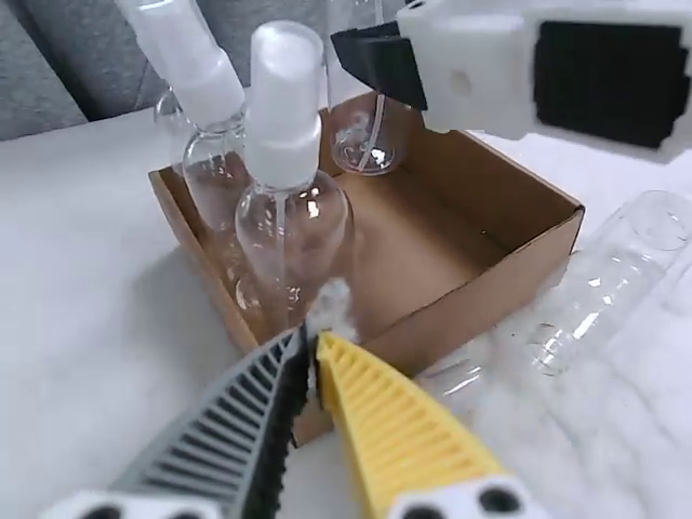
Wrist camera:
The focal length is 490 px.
1. distance the spot at column 449, row 79 and the spot at column 671, row 215
[1] 44.1 centimeters
[2] 184.1 centimeters
[3] 90.1 centimeters
[4] 21.6 centimeters
[4]
2. Camera-to-spot at column 449, row 79 range?
[1] 31.9 centimeters
[2] 14.6 centimeters
[3] 6.7 centimeters
[4] 3.1 centimeters
[2]
3. Which of the two, the spot at column 484, row 380 or the spot at column 671, row 215, is further from the camera?
[1] the spot at column 671, row 215
[2] the spot at column 484, row 380
[1]
4. From this vantage point, how far off is the spot at column 421, row 154?
[1] 33.1 centimeters
[2] 47.7 centimeters
[1]
